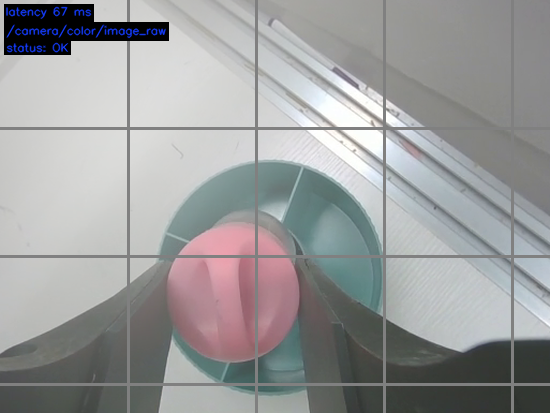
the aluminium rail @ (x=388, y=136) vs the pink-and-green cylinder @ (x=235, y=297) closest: pink-and-green cylinder
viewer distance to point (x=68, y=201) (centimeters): 41
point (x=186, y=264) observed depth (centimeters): 13
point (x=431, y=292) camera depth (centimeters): 34
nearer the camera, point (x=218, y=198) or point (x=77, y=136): point (x=218, y=198)
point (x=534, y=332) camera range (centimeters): 32
